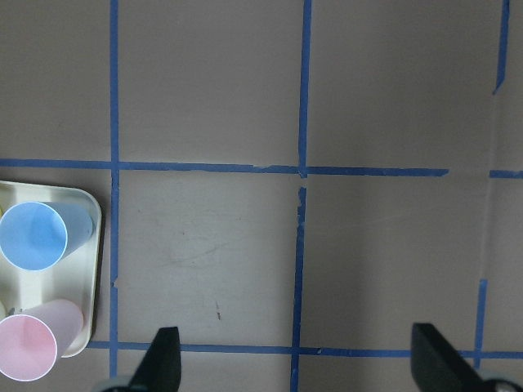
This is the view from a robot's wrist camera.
(1) From the wrist camera, does the cup at (37, 335) show up left or right of the gripper?
Solution: left
(2) Is the cup at (37, 335) beyond where the jaws end up after a 200mm advance along their pointing direction?
Solution: yes
(3) In the gripper frame, what's the up/down move from the current aim to the cup at (37, 335) (millimeters)? No need to be exact.
Solution: down 147
